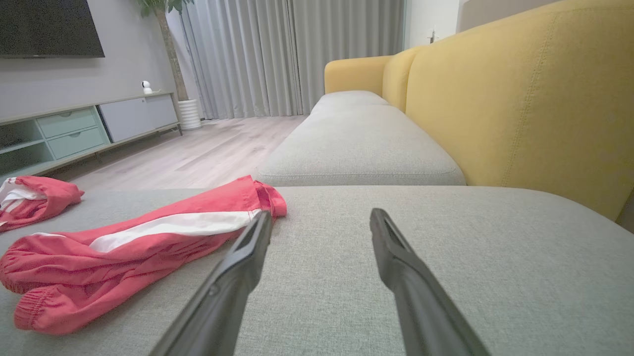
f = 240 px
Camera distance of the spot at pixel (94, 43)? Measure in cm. Approximately 206.4 cm
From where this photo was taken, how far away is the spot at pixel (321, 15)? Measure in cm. Approximately 310.4 cm
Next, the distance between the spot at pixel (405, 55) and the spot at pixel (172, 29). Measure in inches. Approximately 125.4 in
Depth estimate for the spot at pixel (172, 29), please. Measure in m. Approximately 3.099 m
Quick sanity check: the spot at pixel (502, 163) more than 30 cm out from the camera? Yes
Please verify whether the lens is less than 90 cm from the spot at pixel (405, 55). No
